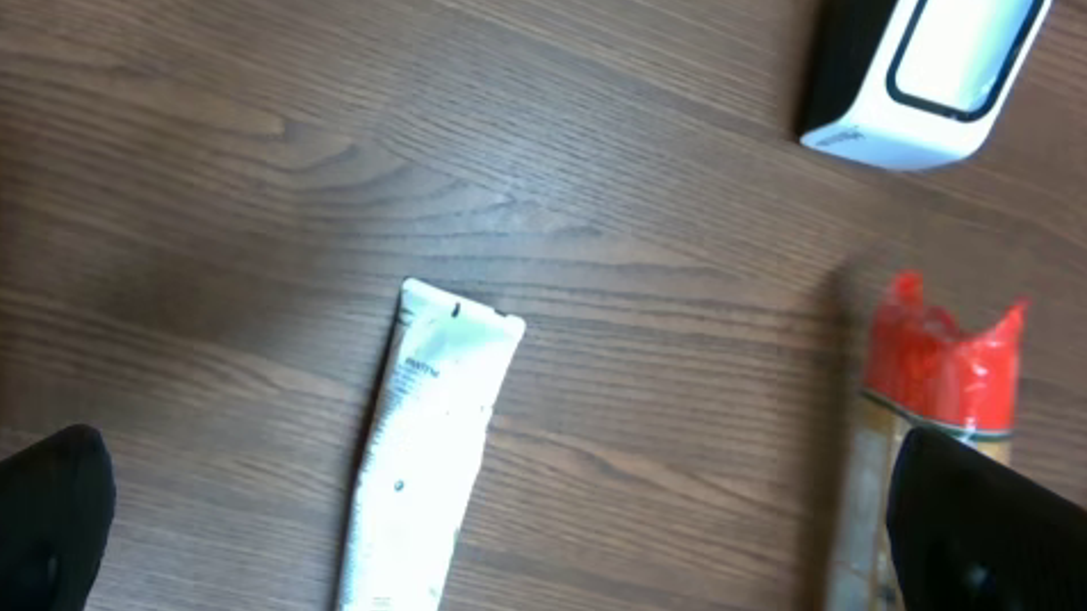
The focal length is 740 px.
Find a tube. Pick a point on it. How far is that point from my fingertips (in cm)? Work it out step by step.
Where the fingertips would meet: pixel (482, 470), depth ≈ 9.5 cm
Tube: pixel (452, 345), depth ≈ 39.1 cm
Forward = object depth - fingertip depth = 39.1 - 9.5 = 29.6 cm
Right of the fingertips ≈ -1.9 cm
Down from the fingertips ≈ 3.9 cm
Distance = √(forward² + right² + down²) = √(29.6² + (-1.9)² + 3.9²) = 29.9 cm
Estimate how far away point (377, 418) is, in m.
0.386
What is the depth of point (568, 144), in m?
0.423
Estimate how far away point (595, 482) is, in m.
0.428
